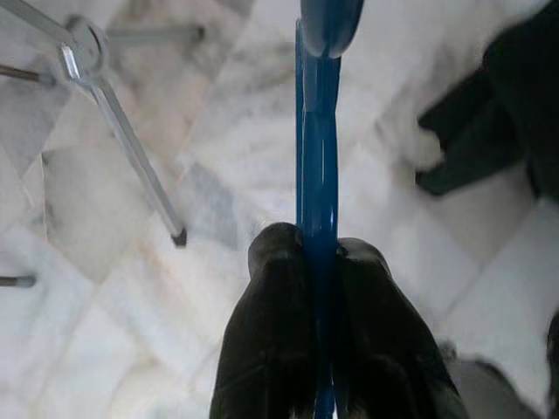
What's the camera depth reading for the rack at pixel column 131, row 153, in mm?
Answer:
roughly 543 mm
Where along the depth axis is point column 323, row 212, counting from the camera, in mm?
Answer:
roughly 81 mm
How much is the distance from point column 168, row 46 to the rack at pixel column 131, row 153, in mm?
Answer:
roughly 367 mm
